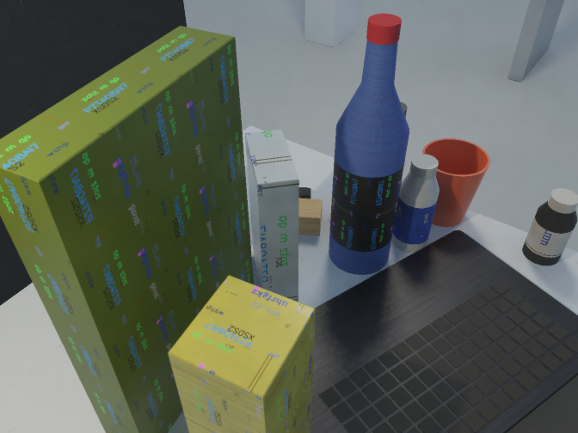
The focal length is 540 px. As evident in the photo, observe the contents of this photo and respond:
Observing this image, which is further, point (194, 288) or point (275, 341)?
point (194, 288)

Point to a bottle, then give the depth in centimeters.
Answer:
(551, 228), 63.7 centimeters

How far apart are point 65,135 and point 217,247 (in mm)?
206

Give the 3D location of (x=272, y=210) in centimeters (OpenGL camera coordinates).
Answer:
(-1.7, 0.6, -52.9)

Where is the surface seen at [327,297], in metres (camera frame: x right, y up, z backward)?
(0.045, -0.096, -0.638)

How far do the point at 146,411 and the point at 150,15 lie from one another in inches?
23.80

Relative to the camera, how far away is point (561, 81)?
2.317 m

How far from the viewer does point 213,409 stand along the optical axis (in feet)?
1.203

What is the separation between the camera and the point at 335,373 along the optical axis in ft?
1.801

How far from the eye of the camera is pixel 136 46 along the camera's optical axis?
0.823 m

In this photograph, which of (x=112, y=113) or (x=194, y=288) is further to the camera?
(x=194, y=288)

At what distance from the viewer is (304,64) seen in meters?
2.468

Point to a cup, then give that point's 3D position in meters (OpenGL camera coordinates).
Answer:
(456, 186), at (0.205, 0.037, -0.669)

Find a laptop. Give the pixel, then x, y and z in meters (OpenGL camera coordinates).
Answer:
[471, 355], at (0.188, -0.143, -0.564)

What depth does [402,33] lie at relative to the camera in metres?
2.706

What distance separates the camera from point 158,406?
47.9 cm

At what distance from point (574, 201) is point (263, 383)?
1.520ft

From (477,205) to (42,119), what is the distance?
1582 mm

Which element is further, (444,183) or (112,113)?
(444,183)

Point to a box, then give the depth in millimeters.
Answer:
[131, 216], 359 millimeters

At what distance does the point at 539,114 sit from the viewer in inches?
83.46
